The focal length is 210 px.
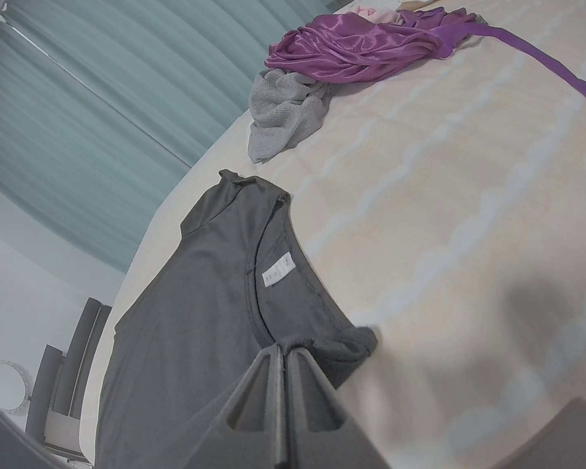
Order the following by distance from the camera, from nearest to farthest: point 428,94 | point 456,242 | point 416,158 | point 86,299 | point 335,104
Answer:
point 456,242 → point 416,158 → point 428,94 → point 335,104 → point 86,299

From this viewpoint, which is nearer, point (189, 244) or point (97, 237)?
point (189, 244)

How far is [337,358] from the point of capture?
0.096m

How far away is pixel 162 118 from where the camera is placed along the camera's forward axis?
1.272m

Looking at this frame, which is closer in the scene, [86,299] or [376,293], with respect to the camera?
[376,293]

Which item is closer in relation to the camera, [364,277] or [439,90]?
[364,277]

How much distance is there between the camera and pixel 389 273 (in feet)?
0.404

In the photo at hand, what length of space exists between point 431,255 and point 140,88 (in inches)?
72.25

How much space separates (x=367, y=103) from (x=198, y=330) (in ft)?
1.148

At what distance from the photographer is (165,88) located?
1.147m

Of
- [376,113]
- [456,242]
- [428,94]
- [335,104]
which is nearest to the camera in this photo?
[456,242]

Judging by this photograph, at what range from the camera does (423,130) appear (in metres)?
0.162

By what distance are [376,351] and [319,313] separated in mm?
44

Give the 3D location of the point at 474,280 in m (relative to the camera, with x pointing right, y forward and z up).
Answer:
(0.093, 0.089, -0.023)

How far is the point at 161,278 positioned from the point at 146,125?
59.36 inches

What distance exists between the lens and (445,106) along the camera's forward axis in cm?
15.7

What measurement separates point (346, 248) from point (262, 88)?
1.000ft

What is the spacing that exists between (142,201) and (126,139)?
58.3 centimetres

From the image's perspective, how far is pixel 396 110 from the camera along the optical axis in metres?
0.203

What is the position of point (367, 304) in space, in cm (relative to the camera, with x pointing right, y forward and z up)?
(4.5, 12.1, -4.2)

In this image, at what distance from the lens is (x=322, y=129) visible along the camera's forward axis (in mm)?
289

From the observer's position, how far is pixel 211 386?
0.146 meters

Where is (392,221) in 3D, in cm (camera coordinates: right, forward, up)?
(6.9, 14.1, 0.9)
